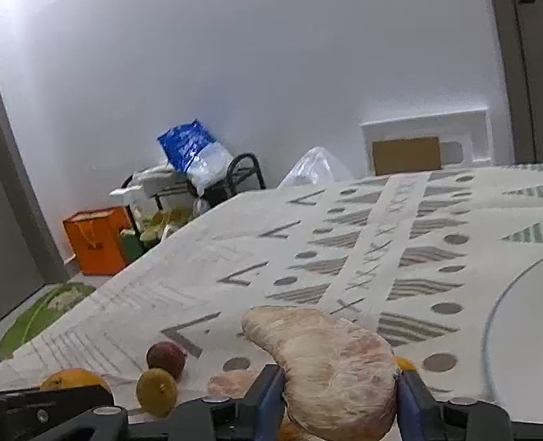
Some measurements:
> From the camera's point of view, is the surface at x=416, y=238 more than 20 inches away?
no
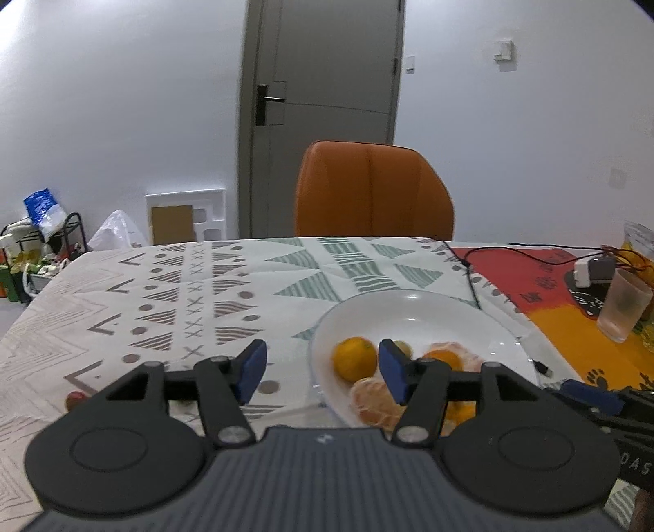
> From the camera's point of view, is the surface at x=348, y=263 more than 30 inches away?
no
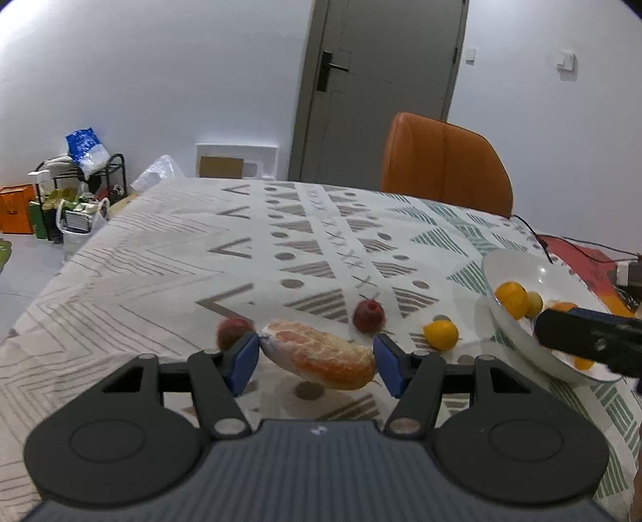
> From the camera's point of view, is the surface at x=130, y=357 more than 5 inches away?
yes
